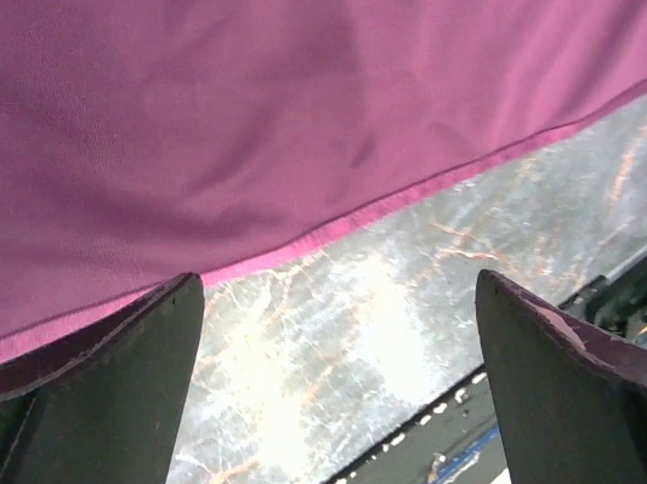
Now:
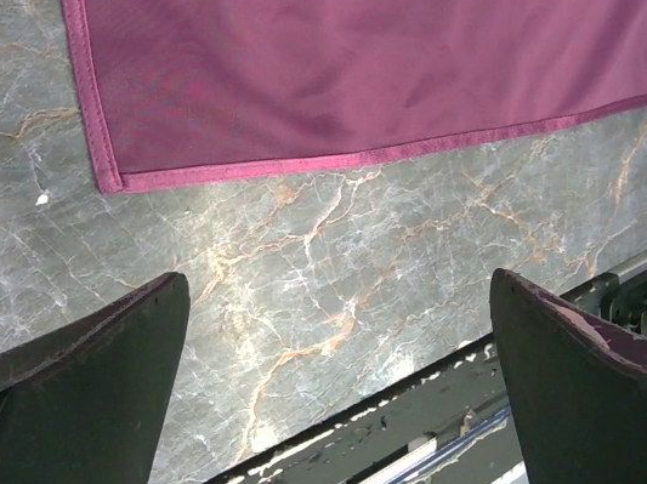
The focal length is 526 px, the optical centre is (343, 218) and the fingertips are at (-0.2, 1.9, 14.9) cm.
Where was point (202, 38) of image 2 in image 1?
[17, 150]
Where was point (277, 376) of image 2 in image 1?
out of view
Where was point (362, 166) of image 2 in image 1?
[296, 255]
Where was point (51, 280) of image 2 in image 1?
out of view
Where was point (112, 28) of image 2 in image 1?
out of view
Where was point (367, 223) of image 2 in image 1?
[307, 315]
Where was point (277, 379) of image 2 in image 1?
out of view
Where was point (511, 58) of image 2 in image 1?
[498, 68]
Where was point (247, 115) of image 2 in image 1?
[111, 238]
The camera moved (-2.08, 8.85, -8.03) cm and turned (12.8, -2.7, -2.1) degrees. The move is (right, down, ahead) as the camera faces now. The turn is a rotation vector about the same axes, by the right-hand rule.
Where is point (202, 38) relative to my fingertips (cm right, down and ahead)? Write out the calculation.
Match in image 1: (17, 150)
Lens distortion: small
Corrected for the turn = (17, 150) rotated by (-12.8, 2.7, 2.1) degrees = (53, 257)
Shift in y = 257 − 38 = 219 px
Pixels from centre = 257 − 218 = 39 px
Depth = (focal length × move down − pixels from centre × move ahead) / shift = (526 × 8.85 − 39 × (-8.03)) / 219 = (4655.1 − (-313.17)) / 219 = 4968.27 / 219 = 22.7 cm
Right of the camera = (x − centre x) × depth / focal length = (202 − 343) × 22.7 / 526 = -6.1 cm
Down from the camera = (y − centre y) × depth / focal length = (38 − 218) × 22.7 / 526 = -7.8 cm
From the fingertips = (right, down, depth) − fingertips = (-6.1, -7.8, 22.7) − (-0.2, 1.9, 14.9) = (-5.9, -9.7, 7.8) cm
Would the fingertips close on that exact spot? no
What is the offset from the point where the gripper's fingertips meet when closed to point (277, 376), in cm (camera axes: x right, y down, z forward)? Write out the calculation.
Match in image 1: out of view, so can't triangulate
Depth by eye ≈ 28.0 cm
Right of the camera = (x − centre x) × depth / focal length = (277 − 343) × 28.0 / 526 = -3.5 cm
Down from the camera = (y − centre y) × depth / focal length = (376 − 218) × 28.0 / 526 = 8.4 cm
From the fingertips = (right, down, depth) − fingertips = (-3.5, 8.4, 28.0) − (-0.2, 1.9, 14.9) = (-3.3, 6.5, 13.1) cm
Would the fingertips close on that exact spot? no
